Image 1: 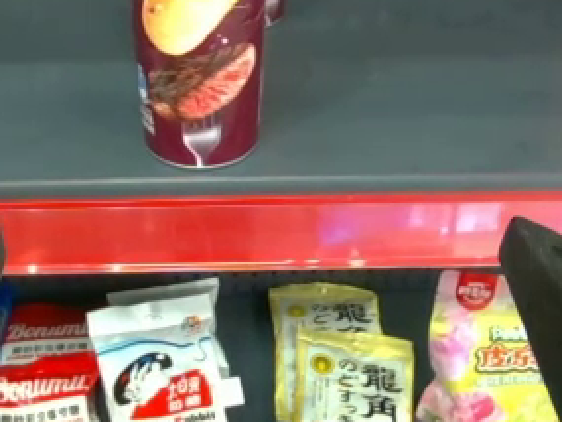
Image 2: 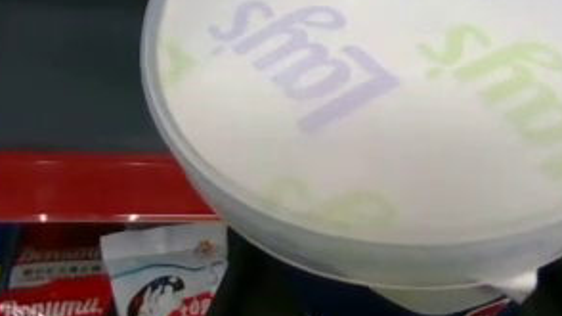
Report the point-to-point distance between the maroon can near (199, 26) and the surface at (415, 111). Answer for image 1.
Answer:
The distance is about 16 centimeters.
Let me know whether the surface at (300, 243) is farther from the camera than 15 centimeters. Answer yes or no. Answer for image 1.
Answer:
yes
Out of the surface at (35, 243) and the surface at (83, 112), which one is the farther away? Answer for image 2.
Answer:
The surface at (35, 243), by depth.
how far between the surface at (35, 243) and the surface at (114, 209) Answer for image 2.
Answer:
Best guess: 48 centimeters.
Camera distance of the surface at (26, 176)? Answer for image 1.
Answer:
Approximately 33 centimeters.
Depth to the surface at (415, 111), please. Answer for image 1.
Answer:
Somewhere near 40 centimeters.
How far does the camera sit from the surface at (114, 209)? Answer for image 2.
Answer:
36 centimeters from the camera.
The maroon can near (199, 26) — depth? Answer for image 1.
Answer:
Roughly 30 centimeters from the viewpoint.
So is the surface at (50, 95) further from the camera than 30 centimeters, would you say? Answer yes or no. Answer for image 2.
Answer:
yes
